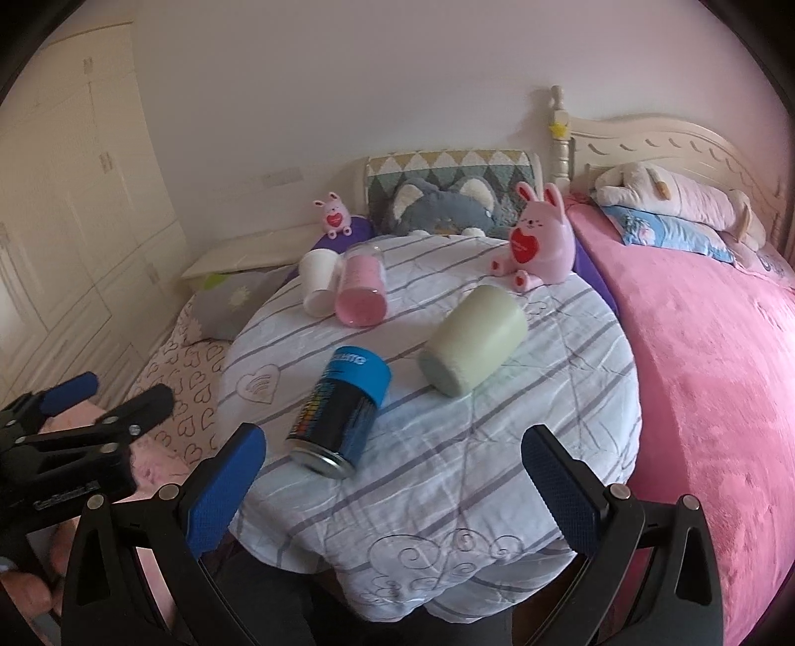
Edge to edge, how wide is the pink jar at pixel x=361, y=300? 5.8 cm
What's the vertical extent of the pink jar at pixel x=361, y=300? 6.1 cm
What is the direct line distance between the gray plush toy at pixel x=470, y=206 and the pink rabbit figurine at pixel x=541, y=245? 65.2 cm
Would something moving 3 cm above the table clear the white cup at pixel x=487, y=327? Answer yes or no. no
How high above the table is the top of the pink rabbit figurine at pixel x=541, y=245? 12.1 cm
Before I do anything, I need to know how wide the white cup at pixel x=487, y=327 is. 7.1 cm
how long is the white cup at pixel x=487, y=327 11.9 cm
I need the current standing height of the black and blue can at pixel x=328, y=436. 5.9 cm
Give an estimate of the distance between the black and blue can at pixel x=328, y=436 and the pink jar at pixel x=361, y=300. 20.0 cm
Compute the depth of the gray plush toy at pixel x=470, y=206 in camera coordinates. 94.4 cm
